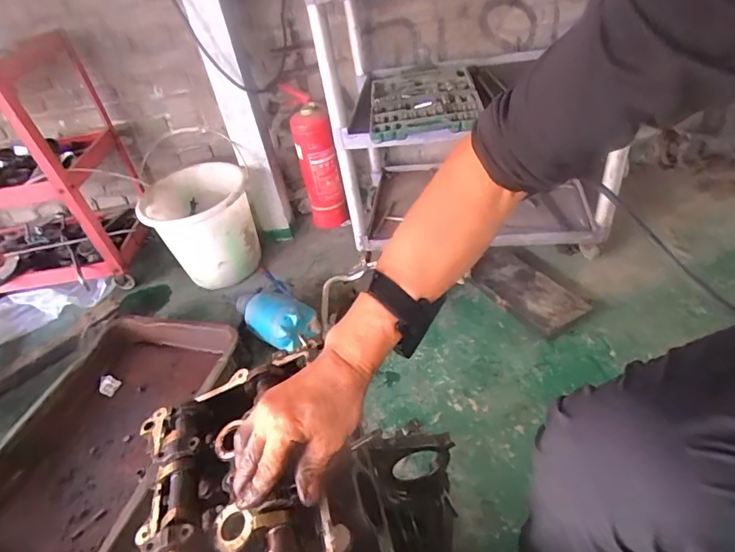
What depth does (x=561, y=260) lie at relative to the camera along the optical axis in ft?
4.48

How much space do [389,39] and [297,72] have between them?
298mm

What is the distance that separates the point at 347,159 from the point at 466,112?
326 millimetres

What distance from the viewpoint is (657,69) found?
0.24 metres

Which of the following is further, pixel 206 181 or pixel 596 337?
pixel 206 181

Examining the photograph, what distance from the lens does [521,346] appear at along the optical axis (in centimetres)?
115.7

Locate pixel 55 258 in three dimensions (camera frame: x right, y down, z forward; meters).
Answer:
(-1.000, -0.057, 1.456)

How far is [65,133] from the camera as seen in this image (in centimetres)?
139.4

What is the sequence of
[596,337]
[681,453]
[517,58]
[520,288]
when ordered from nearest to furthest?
[681,453], [596,337], [520,288], [517,58]

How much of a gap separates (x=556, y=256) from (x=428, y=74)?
0.64 m

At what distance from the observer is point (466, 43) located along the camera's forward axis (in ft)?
4.87

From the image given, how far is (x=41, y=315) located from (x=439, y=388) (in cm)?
124.7

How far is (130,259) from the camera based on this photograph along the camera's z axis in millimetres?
1438

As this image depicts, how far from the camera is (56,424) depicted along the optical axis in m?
1.10

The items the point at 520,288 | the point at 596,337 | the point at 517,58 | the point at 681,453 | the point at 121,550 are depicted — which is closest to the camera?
the point at 681,453

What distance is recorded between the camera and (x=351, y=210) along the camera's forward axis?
132.5 centimetres

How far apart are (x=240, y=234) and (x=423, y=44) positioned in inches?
32.66

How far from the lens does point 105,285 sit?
1469 mm

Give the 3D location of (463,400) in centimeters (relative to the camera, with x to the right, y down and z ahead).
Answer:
(21.9, 28.5, 106.3)

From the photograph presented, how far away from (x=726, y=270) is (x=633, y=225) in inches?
10.31

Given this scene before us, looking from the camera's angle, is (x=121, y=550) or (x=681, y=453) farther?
(x=121, y=550)

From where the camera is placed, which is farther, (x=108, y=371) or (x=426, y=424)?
(x=108, y=371)

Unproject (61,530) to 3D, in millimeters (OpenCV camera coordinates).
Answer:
(-609, 504, 900)
